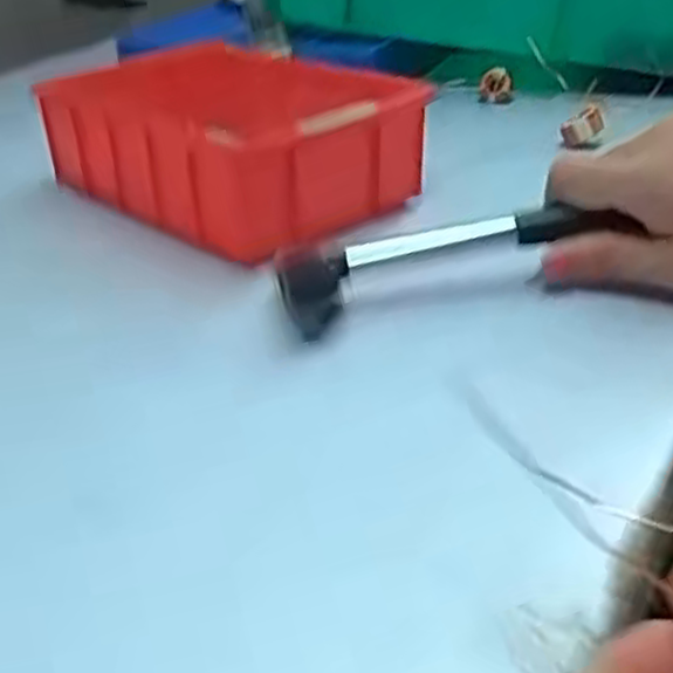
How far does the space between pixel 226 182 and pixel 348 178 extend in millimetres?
66

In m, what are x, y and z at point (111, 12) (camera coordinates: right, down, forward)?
(-0.281, -0.404, 1.134)

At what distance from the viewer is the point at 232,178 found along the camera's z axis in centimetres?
40.5

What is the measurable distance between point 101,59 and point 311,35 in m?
0.321

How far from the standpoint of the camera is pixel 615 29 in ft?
2.123

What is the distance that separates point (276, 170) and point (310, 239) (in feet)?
0.174

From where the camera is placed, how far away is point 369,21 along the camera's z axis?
67.8 centimetres

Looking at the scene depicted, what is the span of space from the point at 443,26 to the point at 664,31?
166 millimetres

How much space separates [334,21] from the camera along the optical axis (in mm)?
685

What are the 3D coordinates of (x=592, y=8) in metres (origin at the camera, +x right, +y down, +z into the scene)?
(0.179, -0.229, 0.651)

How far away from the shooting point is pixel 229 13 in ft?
2.495

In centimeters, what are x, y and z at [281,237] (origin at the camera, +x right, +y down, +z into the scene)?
(-2.7, -4.8, 44.0)

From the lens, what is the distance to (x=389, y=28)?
0.695 metres

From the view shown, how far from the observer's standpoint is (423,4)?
69.9cm

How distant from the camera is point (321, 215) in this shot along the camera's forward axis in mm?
447

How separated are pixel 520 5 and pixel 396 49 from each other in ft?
0.416

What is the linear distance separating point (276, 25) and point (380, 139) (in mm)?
261

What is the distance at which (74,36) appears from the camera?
119.8 cm
